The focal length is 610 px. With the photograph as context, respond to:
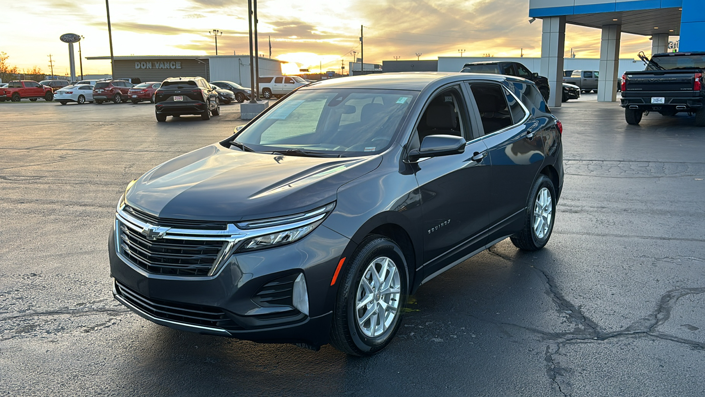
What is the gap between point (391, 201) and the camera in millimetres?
3728

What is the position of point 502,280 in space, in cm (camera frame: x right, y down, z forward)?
(128, 70, 518)

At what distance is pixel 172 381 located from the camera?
348 cm

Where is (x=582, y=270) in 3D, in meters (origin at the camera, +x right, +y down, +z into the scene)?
(2.05, 0.65, 5.41)

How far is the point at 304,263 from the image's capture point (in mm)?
3204

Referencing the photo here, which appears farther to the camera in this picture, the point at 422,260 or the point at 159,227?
the point at 422,260

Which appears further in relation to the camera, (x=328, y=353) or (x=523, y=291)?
(x=523, y=291)

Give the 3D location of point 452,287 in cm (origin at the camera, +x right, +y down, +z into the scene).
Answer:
(82, 74, 500)

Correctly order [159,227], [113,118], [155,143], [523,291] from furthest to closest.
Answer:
[113,118]
[155,143]
[523,291]
[159,227]

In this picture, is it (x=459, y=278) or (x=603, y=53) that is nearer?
(x=459, y=278)

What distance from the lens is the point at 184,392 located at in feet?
11.0

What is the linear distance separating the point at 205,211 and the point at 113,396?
3.75 ft

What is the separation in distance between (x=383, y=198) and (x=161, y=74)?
8198cm

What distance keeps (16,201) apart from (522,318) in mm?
7205

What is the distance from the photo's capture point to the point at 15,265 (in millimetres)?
5576

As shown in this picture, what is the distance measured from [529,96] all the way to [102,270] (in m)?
4.37

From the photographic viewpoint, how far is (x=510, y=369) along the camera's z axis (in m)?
3.60

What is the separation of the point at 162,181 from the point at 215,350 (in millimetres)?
1135

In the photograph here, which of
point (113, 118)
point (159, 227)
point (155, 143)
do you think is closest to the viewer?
point (159, 227)

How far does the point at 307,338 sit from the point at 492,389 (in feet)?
3.48

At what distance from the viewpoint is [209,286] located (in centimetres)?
319

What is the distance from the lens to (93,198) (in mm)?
8569

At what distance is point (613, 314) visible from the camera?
14.5 feet
